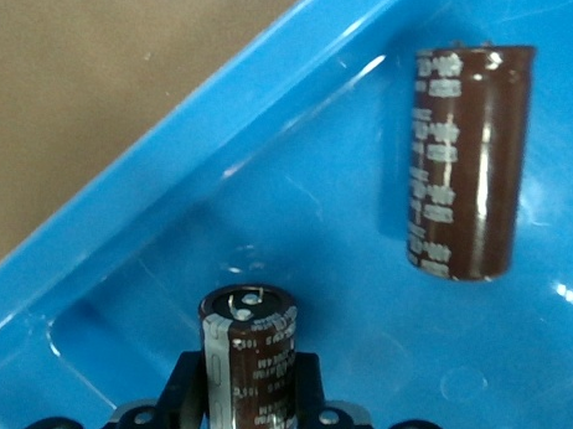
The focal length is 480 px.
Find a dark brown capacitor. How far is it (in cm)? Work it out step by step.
Pixel: (470, 89)
Edges: (456, 279), (476, 47)
Size in the image = sqrt((476 - 456)^2 + (279 - 47)^2) = 233 px
Physical size: about 6.0 cm
Distance from the camera = focal length * physical size / size in the image = 480 * 6.0 / 233 = 12.4 cm
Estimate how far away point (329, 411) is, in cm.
12.0
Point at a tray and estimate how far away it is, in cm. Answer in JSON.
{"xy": [269, 180], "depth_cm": 15.2}
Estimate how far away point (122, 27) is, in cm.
14.2
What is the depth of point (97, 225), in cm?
12.7
